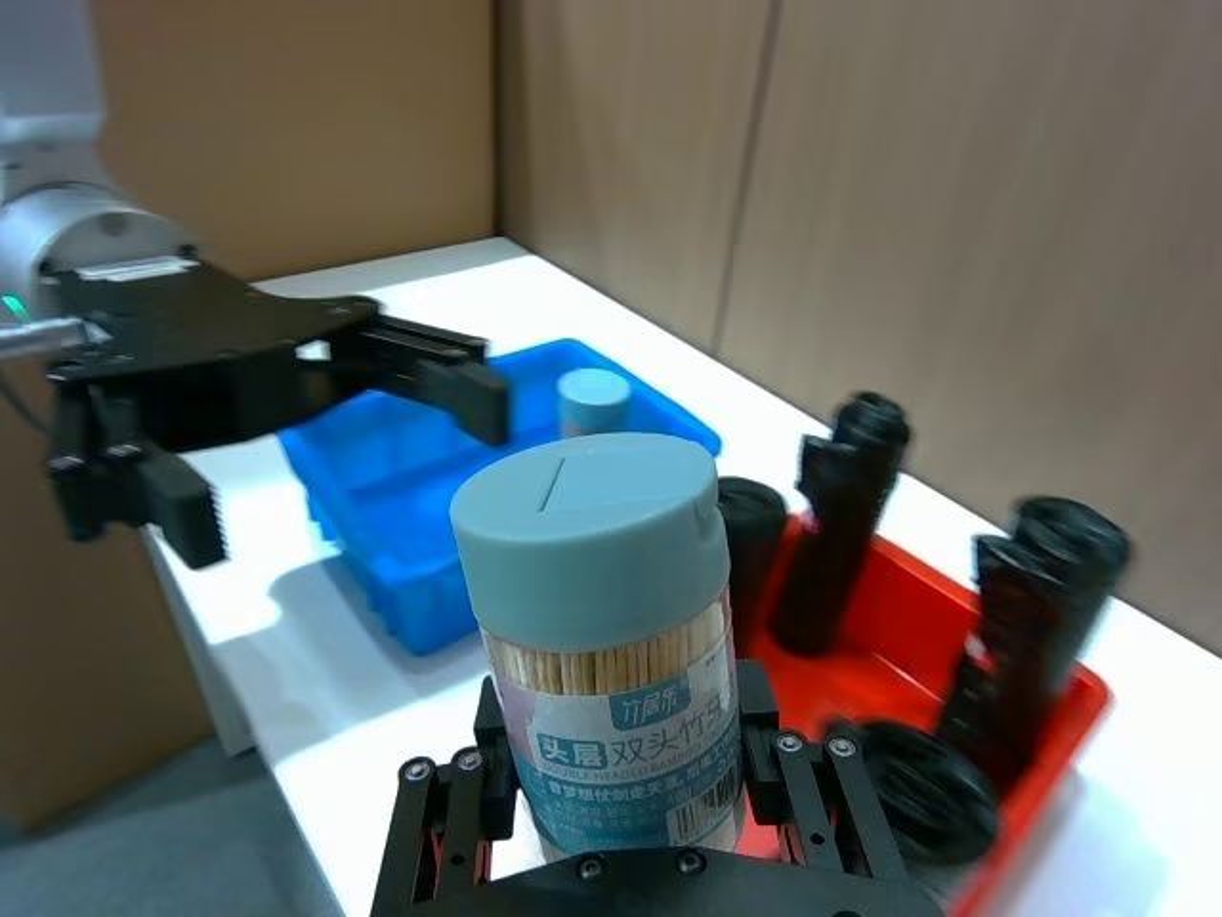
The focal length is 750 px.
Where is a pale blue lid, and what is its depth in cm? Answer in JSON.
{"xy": [592, 535], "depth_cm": 10.7}
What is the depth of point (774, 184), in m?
0.62
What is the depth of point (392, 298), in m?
0.79
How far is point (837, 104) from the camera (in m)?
0.56
